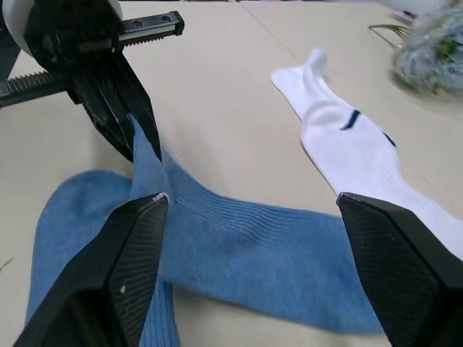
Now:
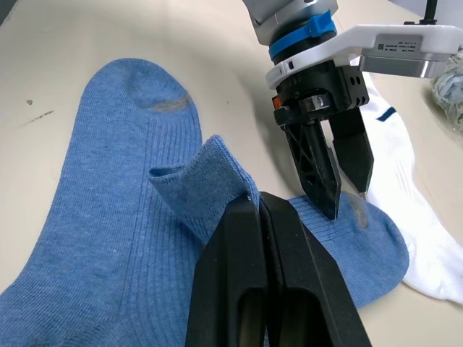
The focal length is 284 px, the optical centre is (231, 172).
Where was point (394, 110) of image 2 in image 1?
[359, 113]
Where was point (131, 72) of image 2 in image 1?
[81, 187]
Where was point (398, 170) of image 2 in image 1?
[383, 175]
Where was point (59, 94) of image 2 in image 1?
[14, 239]
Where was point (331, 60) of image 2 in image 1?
moved
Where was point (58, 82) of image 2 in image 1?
[12, 228]
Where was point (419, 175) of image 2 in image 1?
[411, 167]
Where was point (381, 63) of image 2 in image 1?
moved
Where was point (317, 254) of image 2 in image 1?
on the gripper
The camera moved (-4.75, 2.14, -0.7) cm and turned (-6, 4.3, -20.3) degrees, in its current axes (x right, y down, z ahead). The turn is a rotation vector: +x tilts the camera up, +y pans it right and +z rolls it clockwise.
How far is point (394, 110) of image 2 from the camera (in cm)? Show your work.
Match in image 1: (359, 113)
Lens distortion: small
Corrected for the turn = (359, 113) rotated by (6, -4.3, 20.3) degrees = (354, 129)
Disparity in x = 354 - 394 = -40 px
Pixels from centre = 354 - 231 = 123 px
Depth = (focal length × move right - pixels from centre × move ahead) / disparity = (284 × (-4.75) - 123 × (-0.7)) / (-40) = (-1349 - (-86.1)) / (-40) = -1262.9 / (-40) = 31.6 cm
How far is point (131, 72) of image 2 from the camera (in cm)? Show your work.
Match in image 1: (81, 187)
Lens distortion: small
Corrected for the turn = (81, 187) rotated by (6, -4.3, 20.3) degrees = (61, 98)
Disparity in x = 61 - 131 = -70 px
Pixels from centre = 61 - 231 = -170 px
Depth = (focal length × move right - pixels from centre × move ahead) / disparity = (284 × (-4.75) - (-170) × (-0.7)) / (-70) = (-1349 - 119) / (-70) = -1468 / (-70) = 21.0 cm
